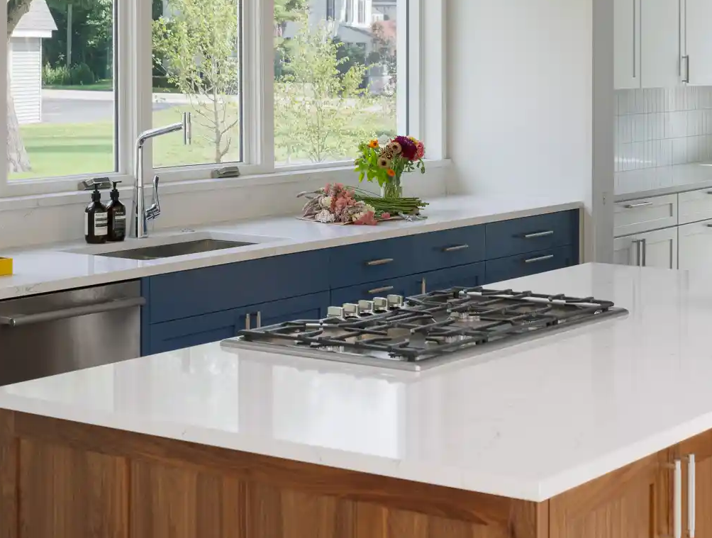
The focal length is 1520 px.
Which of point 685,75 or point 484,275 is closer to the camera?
point 484,275

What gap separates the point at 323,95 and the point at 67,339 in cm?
238

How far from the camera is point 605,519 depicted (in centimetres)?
256

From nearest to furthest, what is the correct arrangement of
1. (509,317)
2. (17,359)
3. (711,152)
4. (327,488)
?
(327,488) → (509,317) → (17,359) → (711,152)

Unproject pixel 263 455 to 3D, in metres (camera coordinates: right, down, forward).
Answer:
(-0.16, 0.32, 2.61)

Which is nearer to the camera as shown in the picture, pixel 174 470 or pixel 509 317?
pixel 174 470

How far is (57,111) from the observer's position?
5.31 metres

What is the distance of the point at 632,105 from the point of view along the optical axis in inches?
292

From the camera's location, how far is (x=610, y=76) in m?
6.59

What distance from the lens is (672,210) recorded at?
283 inches

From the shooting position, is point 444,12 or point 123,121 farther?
point 444,12

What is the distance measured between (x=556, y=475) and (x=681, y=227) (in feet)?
17.1

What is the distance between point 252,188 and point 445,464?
12.2ft

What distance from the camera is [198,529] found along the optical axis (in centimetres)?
273

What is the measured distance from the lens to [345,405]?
2.76 metres

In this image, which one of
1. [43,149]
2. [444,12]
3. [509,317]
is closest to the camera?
[509,317]

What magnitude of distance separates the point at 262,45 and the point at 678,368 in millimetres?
3309

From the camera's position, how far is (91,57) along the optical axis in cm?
543

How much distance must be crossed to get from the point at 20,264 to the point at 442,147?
9.03 feet

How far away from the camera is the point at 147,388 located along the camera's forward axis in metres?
2.93

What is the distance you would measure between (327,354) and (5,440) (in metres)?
0.67

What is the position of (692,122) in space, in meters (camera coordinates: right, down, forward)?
(1.79, -0.78, 8.02)

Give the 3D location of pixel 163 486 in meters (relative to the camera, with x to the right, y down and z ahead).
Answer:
(-0.35, 0.39, 2.77)
